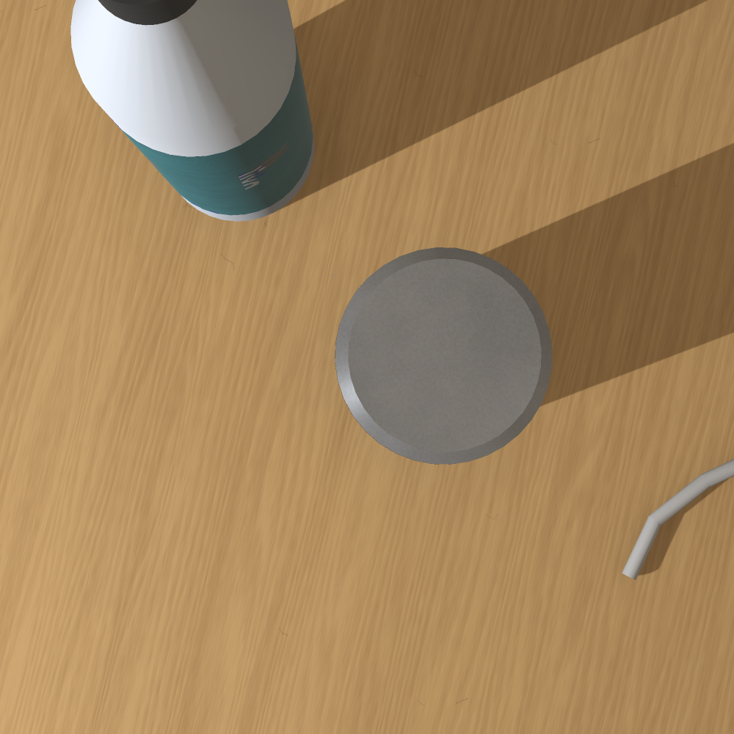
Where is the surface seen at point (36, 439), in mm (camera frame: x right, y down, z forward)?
(-138, 30, 428)

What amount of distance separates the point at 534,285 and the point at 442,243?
4.2 cm

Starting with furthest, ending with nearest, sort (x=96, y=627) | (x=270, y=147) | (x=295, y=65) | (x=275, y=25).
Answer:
1. (x=96, y=627)
2. (x=270, y=147)
3. (x=295, y=65)
4. (x=275, y=25)

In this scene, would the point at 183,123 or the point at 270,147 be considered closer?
the point at 183,123

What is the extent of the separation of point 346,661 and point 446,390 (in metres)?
0.169

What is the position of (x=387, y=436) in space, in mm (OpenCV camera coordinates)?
(6, 21, 308)

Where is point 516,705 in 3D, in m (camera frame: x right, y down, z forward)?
(0.062, 0.140, 0.426)

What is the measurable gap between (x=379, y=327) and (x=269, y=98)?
0.074 meters

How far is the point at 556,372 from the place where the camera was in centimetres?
43.0

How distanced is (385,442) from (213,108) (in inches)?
4.30

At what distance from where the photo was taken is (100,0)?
24.4 cm

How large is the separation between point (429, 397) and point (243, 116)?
0.098m

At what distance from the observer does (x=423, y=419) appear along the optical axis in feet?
1.007

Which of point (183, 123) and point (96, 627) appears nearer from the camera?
point (183, 123)

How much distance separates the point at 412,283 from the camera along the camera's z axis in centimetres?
30.8

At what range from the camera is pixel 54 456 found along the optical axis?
0.428 m

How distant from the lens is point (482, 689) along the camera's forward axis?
0.426 m

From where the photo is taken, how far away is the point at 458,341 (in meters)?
0.308

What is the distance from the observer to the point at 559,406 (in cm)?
42.9

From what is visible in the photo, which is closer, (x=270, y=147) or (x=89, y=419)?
(x=270, y=147)

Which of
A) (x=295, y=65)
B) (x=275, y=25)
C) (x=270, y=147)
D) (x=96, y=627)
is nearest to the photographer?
(x=275, y=25)

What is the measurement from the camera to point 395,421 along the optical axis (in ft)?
1.007
